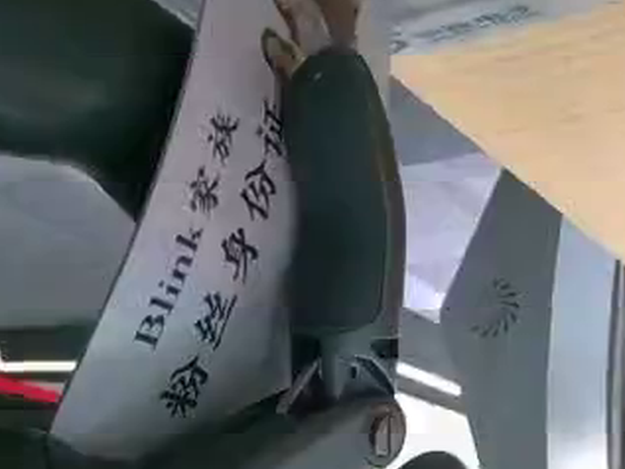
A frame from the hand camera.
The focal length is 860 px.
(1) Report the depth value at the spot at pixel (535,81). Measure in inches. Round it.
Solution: The spot at pixel (535,81) has a depth from the camera of 9 inches.
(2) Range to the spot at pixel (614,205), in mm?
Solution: The z-distance from the camera to the spot at pixel (614,205) is 288 millimeters.
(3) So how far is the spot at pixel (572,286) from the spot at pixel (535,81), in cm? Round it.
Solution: As the crow flies, the spot at pixel (572,286) to the spot at pixel (535,81) is 111 centimeters.
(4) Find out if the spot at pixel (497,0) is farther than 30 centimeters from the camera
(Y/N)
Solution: N
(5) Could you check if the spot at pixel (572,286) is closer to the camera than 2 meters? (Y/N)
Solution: Y
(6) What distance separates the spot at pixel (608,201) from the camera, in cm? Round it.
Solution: The camera is separated from the spot at pixel (608,201) by 28 centimeters.
